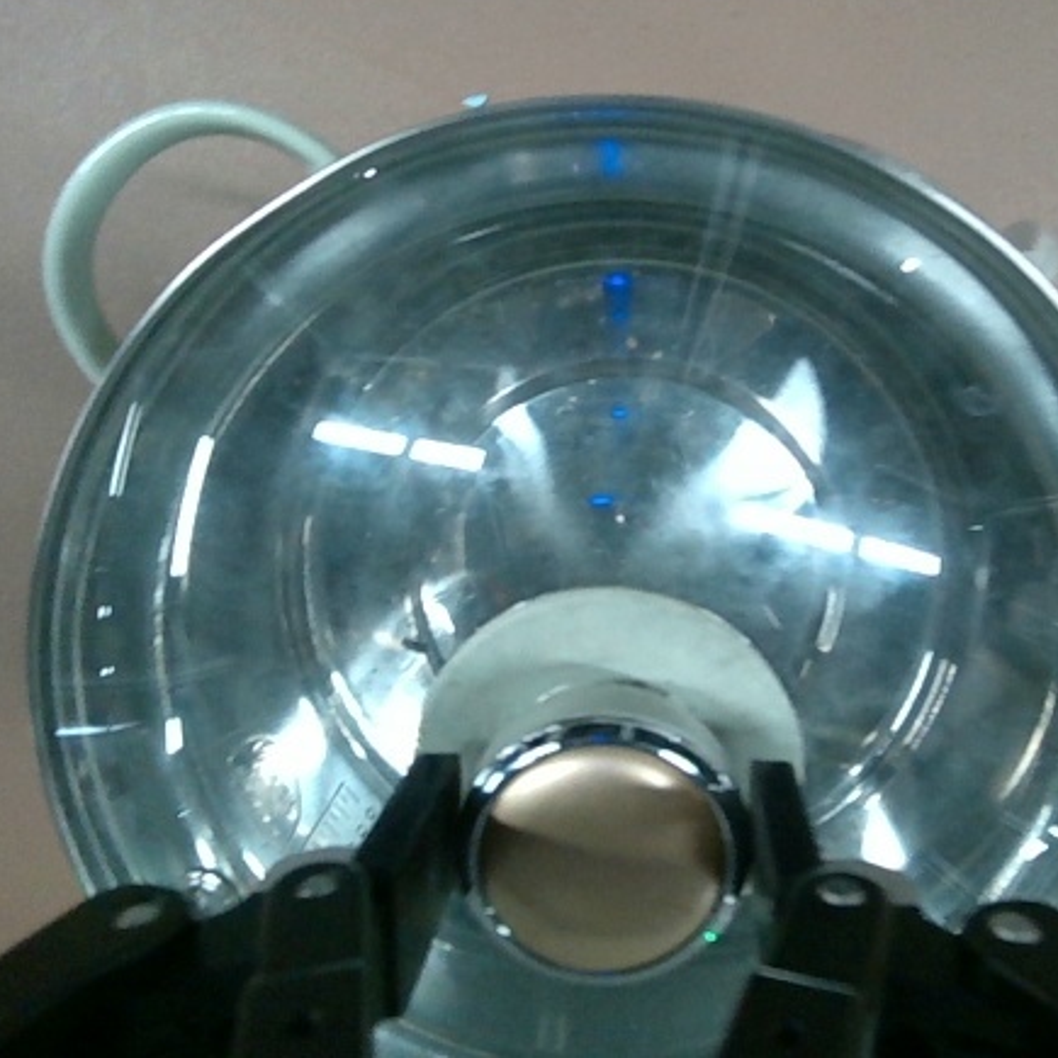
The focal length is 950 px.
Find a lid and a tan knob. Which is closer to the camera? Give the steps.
Lid: pixel (604, 402), depth: about 23.7 cm
Tan knob: pixel (604, 845), depth: about 13.5 cm
Depths: 13.5 < 23.7
Answer: tan knob
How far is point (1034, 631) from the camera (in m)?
0.223
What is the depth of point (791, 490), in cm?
24.4
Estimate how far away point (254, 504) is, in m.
0.213
